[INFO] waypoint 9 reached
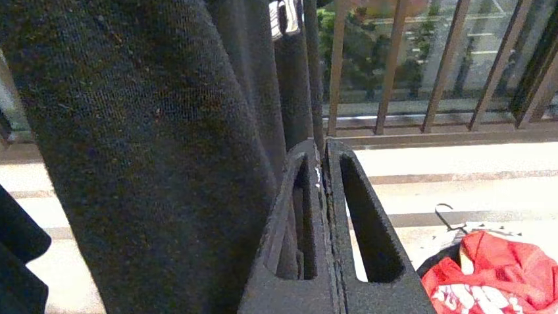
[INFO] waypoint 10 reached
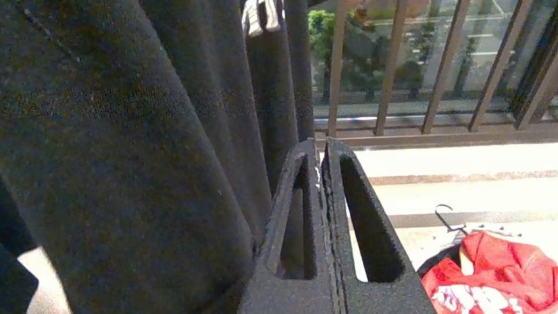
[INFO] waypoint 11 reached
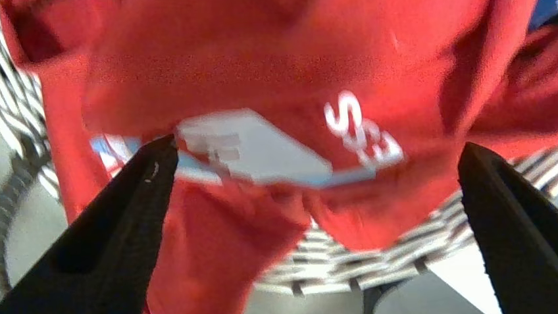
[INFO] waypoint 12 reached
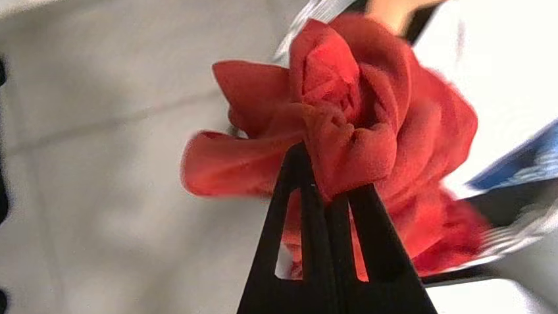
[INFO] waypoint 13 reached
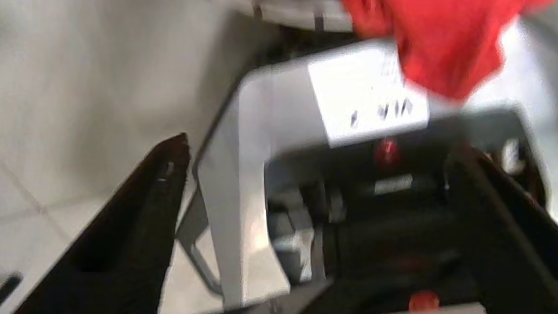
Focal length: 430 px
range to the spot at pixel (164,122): 71.5 cm
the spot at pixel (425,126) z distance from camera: 43.9 cm
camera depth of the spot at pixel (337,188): 49.2 cm
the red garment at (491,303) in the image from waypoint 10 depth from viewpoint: 75.0 cm
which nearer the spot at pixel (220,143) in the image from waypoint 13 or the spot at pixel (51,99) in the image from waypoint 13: The spot at pixel (220,143) in the image from waypoint 13
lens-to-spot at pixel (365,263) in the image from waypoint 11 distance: 27.0 cm
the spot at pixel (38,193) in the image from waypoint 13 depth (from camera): 80.8 cm
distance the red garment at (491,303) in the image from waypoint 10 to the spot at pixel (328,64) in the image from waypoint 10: 59.7 cm
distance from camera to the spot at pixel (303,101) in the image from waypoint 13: 43.3 cm
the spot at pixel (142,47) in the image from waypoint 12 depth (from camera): 84.8 cm
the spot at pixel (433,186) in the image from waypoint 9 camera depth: 120.4 cm
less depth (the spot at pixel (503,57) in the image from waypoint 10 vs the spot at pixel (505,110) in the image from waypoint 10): The spot at pixel (503,57) in the image from waypoint 10
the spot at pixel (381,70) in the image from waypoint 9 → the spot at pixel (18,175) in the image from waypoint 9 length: 97.0 cm
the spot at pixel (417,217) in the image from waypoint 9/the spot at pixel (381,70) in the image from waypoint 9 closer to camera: The spot at pixel (381,70) in the image from waypoint 9
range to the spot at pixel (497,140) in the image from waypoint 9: 114.3 cm
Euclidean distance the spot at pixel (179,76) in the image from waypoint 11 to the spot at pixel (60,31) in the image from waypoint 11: 10.2 cm
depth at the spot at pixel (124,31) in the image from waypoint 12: 85.4 cm
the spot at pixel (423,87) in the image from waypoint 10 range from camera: 107.4 cm
